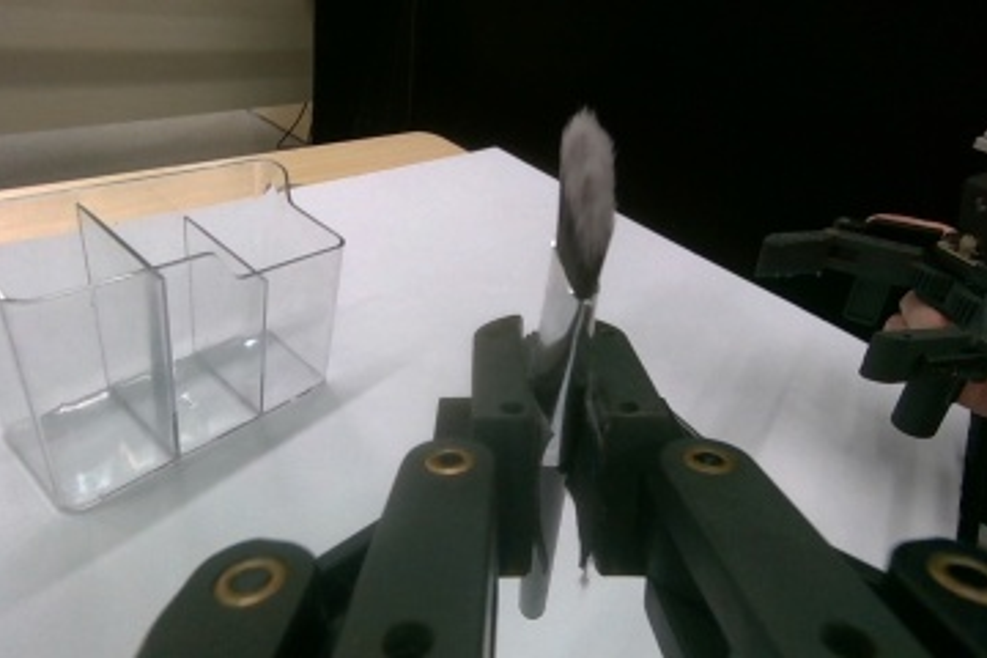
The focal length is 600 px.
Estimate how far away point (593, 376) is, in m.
0.086
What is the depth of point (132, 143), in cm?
158.0
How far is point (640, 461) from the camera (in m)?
0.078
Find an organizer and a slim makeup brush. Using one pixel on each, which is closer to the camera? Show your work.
Organizer: at (146, 286), depth ≈ 19.5 cm
Slim makeup brush: at (582, 206), depth ≈ 7.6 cm
Comparison: 7.6 < 19.5
Closer to the camera: slim makeup brush
